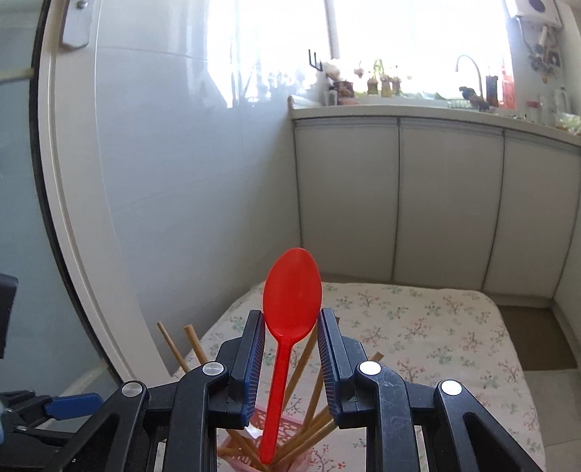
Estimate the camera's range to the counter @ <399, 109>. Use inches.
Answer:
30.9
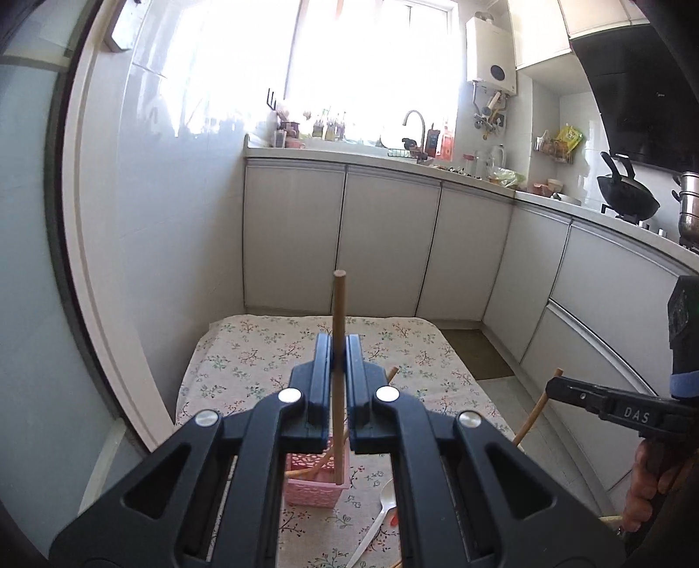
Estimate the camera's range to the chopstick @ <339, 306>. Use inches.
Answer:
4.2
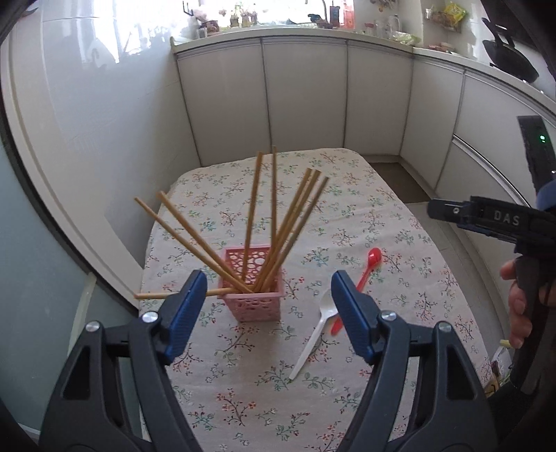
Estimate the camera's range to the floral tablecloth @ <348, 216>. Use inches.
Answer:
17.6
